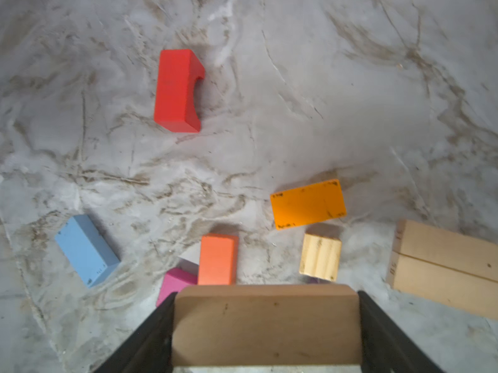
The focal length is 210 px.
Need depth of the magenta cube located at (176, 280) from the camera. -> Approximately 18.5 cm.
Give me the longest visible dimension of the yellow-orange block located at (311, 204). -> Approximately 5.7 cm.
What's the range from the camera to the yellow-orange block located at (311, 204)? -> Approximately 17.4 cm.
